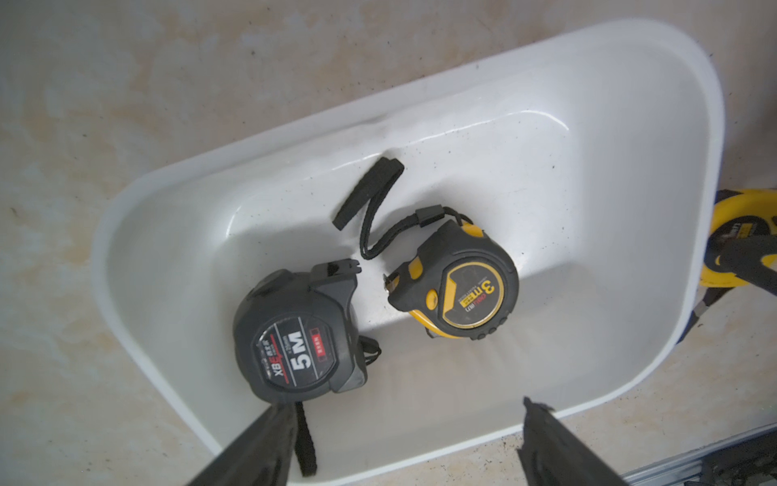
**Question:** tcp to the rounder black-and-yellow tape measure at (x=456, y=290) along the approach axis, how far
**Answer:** about 5.8 cm

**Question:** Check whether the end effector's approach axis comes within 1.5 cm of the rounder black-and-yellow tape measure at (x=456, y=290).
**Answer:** no

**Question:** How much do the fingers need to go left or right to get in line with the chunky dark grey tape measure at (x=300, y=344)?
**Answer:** left 5.0 cm

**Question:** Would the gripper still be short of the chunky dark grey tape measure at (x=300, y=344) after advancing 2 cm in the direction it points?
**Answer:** yes

